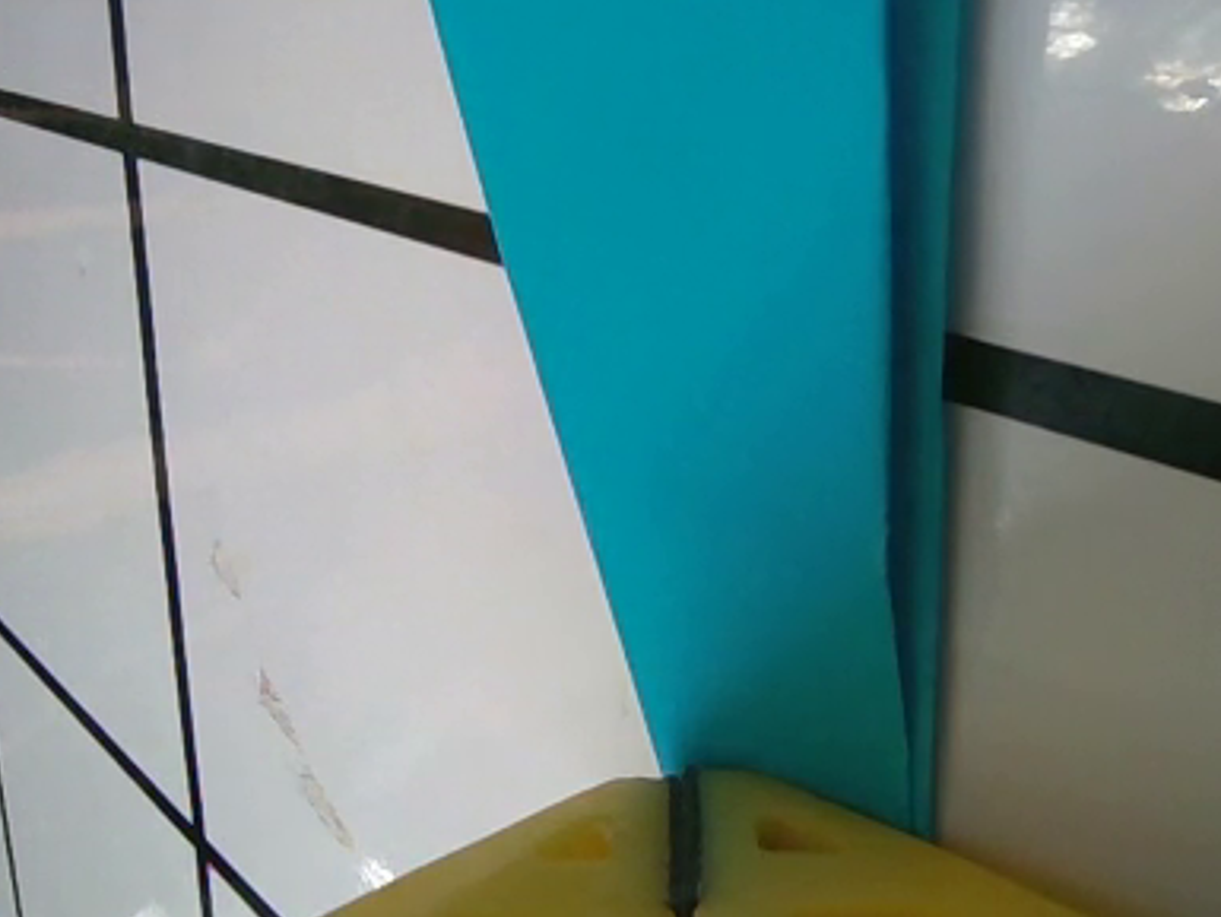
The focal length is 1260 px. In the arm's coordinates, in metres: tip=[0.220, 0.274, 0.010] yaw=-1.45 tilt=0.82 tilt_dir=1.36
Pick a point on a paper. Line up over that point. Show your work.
Paper: at (696, 182)
Spot straight below the gripper: (727, 824)
Offset right in the image ≈ 0.004 m
Offset up in the image ≈ 0.050 m
Image right, in the arm's axes = (cos(yaw), sin(yaw)) = (cos(-1.45), sin(-1.45)) = (0.121, -0.993)
Image up, in the arm's axes = (-sin(yaw), cos(yaw)) = (0.993, 0.121)
Move = offset right × image right + offset up × image up = 0.004 × (0.121, -0.993) + 0.050 × (0.993, 0.121) = (0.050, 0.002) m
Target = tip + move = (0.220, 0.274) + (0.050, 0.002) = (0.270, 0.276) m
Distance to move = √(0.050² + 0.002²) = 0.050 m
Lined up before moving (within 0.02 m)? 0.050 ≥ 0.02, so no
